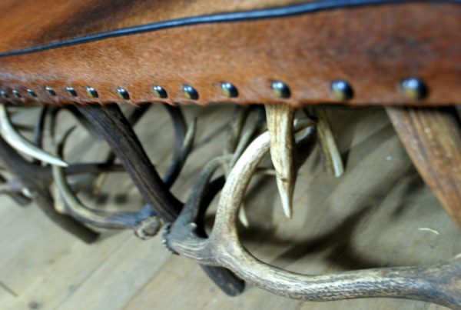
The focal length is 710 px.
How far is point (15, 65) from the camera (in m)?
1.057
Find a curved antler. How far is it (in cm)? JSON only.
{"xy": [101, 215], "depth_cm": 131.8}
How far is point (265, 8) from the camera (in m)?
0.751
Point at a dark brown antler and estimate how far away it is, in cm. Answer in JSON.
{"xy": [146, 175], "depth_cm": 114.5}
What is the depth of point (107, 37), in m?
0.904
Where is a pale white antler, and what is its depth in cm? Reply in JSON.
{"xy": [282, 151], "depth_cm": 96.1}
